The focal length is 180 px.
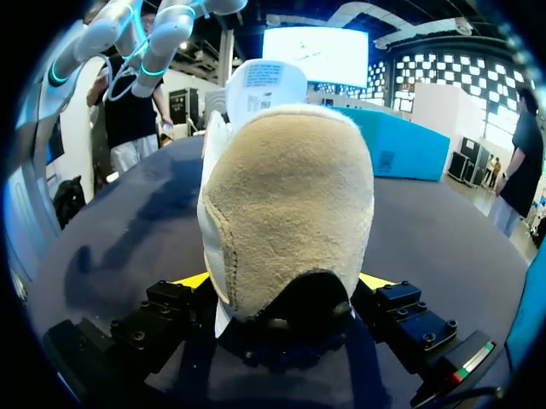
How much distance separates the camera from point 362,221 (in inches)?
2.41

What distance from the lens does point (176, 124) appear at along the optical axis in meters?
3.73

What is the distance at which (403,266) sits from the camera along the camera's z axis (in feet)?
0.48

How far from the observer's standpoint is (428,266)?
142 mm

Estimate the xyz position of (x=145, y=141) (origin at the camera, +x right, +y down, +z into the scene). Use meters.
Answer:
(-0.775, -0.381, 0.722)

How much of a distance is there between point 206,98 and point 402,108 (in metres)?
6.18

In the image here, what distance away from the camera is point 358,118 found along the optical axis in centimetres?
35.8

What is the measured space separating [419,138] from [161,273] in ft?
1.70

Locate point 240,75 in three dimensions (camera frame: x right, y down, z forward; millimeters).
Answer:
(-35, -105, 109)

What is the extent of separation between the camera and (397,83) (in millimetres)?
4314

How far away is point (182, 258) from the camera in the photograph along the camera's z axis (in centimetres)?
14.6

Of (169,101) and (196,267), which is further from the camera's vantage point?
(169,101)

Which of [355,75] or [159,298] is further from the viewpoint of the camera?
[355,75]

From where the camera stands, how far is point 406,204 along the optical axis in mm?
258

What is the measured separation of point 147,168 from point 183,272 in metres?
0.41

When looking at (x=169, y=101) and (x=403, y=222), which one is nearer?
(x=403, y=222)

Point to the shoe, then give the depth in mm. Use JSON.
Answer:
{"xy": [285, 196], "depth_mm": 56}

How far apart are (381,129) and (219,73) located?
6393mm
